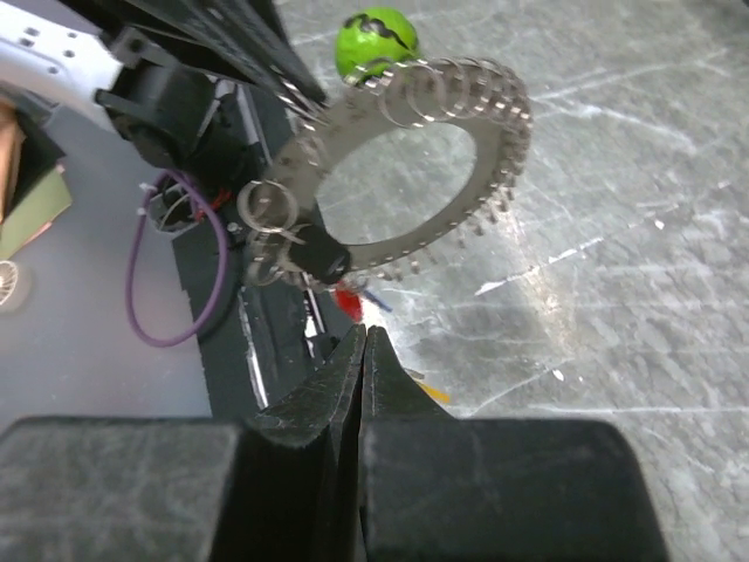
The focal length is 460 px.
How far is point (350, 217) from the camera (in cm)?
44.5
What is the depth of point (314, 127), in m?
0.16
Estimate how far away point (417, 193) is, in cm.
43.1
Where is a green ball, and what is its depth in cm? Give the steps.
Location: (378, 32)
Edges: (335, 49), (413, 27)
Apparent size = √((413 − 335)² + (49 − 27)²) = 81 px
True size ≈ 7.4 cm
Depth = focal length × true size ÷ apparent size = 460 × 7.4 ÷ 81 = 42.0 cm
